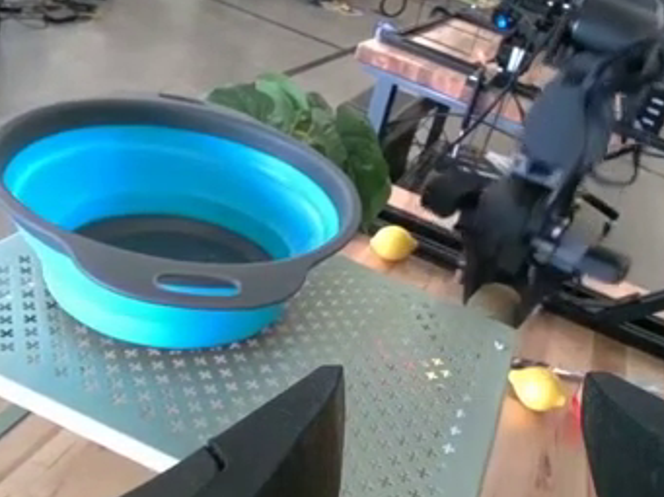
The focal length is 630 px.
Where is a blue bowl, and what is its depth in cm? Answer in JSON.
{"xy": [178, 211], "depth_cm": 43.0}
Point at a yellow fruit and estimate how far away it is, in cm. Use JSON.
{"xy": [394, 242], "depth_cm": 77.9}
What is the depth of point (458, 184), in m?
0.555
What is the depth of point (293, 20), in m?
4.814
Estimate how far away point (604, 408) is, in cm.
9.6
